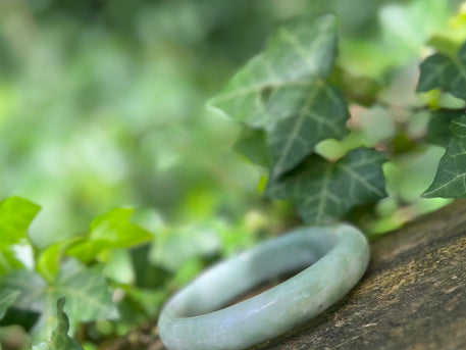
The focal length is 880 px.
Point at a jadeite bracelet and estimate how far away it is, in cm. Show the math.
Location: (270, 306)
Edge pixels: (162, 341), (366, 241)
Apparent span = √((366 - 162)² + (341 - 241)²) = 227 px
Real span ≈ 7.3 cm
Distance = focal length × real span / apparent span = 880 × 7.3 / 227 = 28.3 cm
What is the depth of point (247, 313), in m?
0.272
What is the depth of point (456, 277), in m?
0.265
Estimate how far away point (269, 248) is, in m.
0.343
